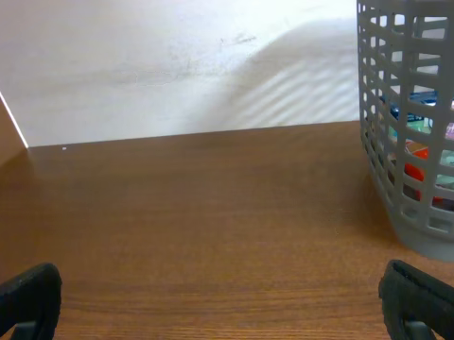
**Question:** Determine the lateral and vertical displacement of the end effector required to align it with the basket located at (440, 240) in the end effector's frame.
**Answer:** right: 7.8 inches, down: 4.5 inches

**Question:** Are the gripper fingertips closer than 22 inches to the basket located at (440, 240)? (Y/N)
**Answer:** Y

